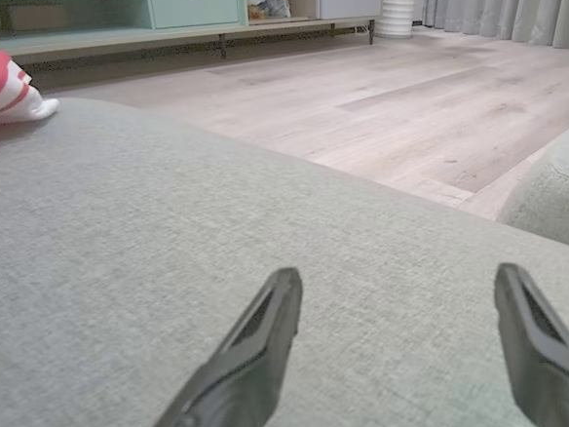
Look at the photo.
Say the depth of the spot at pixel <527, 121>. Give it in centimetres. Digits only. 160.0
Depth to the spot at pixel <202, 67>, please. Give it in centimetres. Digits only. 230.3
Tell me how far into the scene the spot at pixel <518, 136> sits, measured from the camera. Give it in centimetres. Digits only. 144.9
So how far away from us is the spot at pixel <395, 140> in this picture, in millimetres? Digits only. 1427
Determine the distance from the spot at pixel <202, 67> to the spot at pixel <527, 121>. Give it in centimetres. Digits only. 143.2
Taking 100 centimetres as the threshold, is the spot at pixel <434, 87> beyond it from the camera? yes
